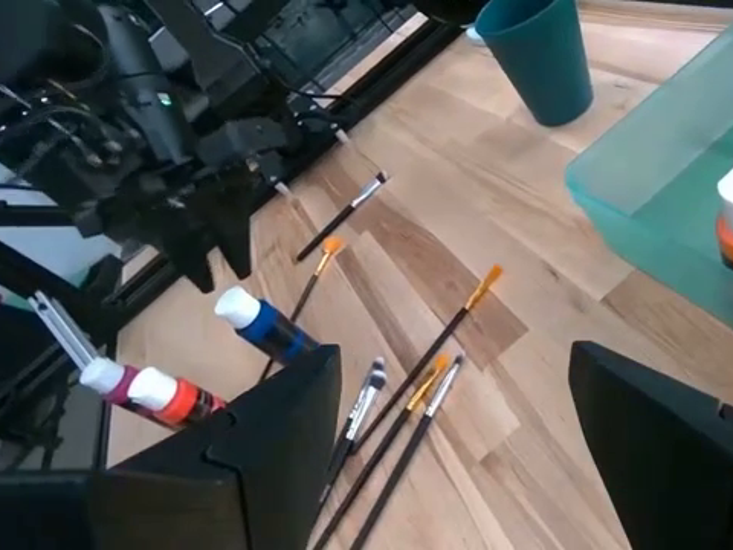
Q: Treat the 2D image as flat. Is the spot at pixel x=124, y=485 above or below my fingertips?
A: Below
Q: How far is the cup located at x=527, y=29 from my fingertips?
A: About 34.1 centimetres
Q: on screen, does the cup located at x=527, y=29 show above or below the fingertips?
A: Above
